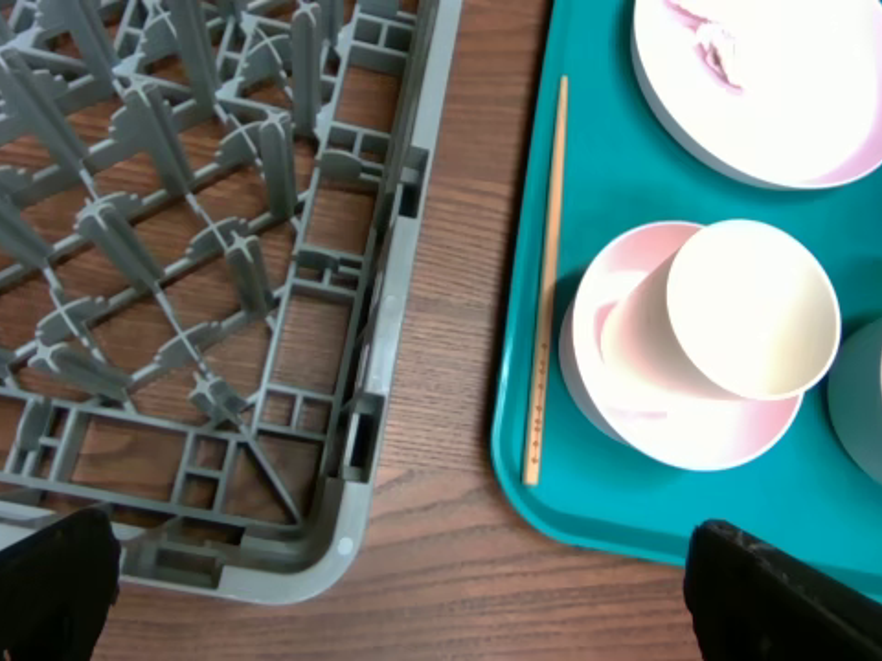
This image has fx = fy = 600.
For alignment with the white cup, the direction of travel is right.
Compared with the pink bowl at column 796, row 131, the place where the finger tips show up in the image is lower.
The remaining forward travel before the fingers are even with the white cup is 0.144 m.
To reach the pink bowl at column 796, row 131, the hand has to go right.
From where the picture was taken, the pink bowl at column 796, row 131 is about 0.372 m away.
